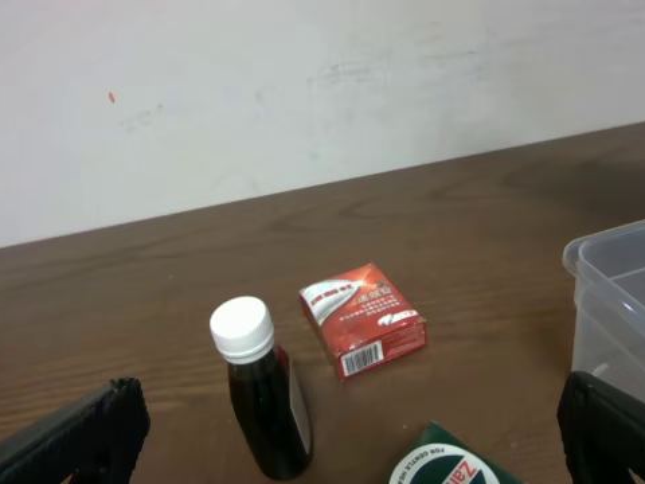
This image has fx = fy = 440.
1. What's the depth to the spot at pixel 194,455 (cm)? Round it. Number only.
29
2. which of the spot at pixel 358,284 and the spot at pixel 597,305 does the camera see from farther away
spot at pixel 358,284
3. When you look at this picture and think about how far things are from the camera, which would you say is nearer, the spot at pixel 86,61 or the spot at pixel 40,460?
spot at pixel 40,460
